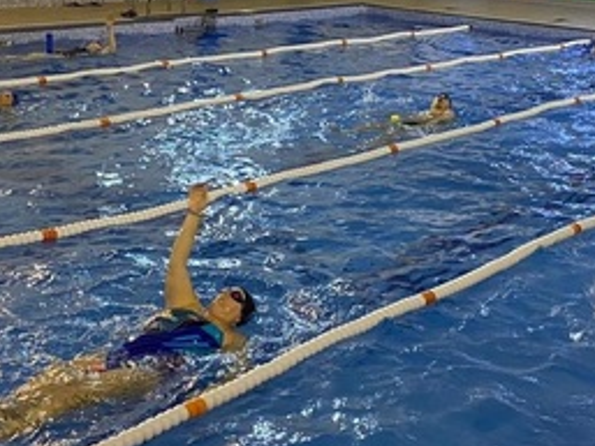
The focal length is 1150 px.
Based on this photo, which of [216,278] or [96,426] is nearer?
[96,426]

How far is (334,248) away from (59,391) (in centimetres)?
262

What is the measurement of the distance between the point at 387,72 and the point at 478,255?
22.0 feet

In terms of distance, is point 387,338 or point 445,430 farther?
point 387,338

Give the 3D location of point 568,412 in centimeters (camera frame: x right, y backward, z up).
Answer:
(115, -486, -80)

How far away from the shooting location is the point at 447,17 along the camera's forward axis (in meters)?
18.1

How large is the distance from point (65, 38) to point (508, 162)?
6.90 m

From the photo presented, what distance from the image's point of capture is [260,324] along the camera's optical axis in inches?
222

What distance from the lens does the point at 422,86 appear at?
41.5 feet

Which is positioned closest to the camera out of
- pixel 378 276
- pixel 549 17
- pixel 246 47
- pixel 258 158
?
pixel 378 276

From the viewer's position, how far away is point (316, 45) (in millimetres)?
15092

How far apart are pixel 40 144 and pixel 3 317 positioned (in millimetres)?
3705

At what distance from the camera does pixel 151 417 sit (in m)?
4.57

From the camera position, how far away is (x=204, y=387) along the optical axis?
4.88m

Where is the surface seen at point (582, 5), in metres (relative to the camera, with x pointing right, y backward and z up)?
(5.26, -21.08, 4.02)

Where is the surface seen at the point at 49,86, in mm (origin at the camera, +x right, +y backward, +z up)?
(-2427, -11366, 1341)

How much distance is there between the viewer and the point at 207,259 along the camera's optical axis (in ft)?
21.5

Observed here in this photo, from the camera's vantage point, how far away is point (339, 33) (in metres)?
16.8

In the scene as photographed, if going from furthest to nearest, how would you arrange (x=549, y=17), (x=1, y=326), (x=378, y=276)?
(x=549, y=17) → (x=378, y=276) → (x=1, y=326)

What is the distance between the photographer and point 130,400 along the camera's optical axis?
4715mm

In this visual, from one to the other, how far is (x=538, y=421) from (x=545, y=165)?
4.76m

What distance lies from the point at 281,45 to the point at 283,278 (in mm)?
9257
